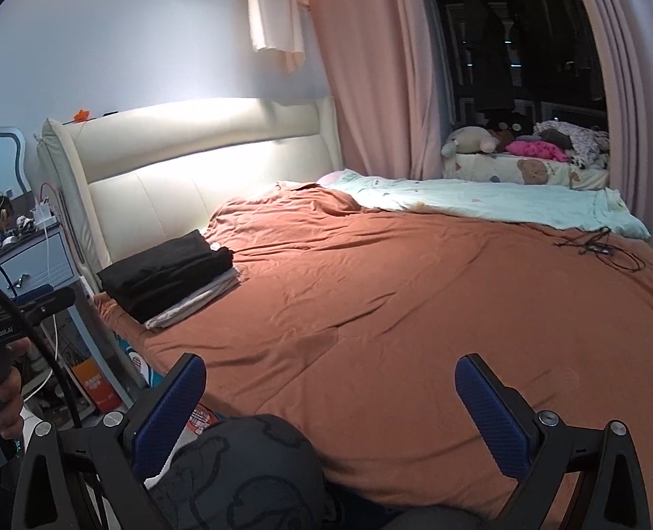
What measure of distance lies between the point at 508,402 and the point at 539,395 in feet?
0.610

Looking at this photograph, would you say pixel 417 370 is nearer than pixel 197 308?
Yes

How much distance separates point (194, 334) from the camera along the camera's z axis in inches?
13.77

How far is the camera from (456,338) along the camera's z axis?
0.925 ft

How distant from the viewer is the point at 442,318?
12.41 inches

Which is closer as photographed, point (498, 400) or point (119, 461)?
point (119, 461)

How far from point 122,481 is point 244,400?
222mm

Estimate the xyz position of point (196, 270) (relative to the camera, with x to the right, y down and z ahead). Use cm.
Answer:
(-19.7, 0.8, 42.5)

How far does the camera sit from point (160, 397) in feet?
0.237

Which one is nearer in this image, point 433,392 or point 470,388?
point 470,388

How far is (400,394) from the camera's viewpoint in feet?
0.753

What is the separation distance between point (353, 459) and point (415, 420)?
57mm

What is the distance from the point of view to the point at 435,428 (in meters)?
0.189

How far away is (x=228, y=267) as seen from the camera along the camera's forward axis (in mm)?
471

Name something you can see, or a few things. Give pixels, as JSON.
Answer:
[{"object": "grey-patterned knee", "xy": [246, 473]}]

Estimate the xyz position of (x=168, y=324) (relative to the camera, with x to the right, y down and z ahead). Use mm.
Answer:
(-223, 83, 375)

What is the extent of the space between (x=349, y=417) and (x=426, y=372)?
0.271ft

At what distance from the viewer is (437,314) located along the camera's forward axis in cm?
32.4
